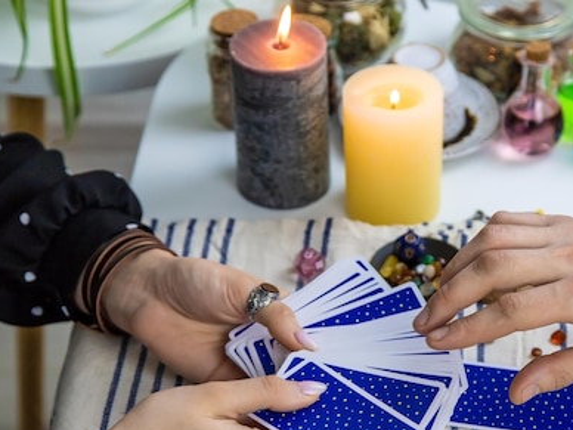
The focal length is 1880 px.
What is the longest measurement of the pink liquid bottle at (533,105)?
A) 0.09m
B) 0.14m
A
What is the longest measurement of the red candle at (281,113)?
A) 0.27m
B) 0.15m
B
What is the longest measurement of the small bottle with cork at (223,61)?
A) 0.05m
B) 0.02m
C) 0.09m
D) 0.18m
C
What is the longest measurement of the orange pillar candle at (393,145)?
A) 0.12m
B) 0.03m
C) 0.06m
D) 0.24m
A
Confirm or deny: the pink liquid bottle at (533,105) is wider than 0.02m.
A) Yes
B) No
A
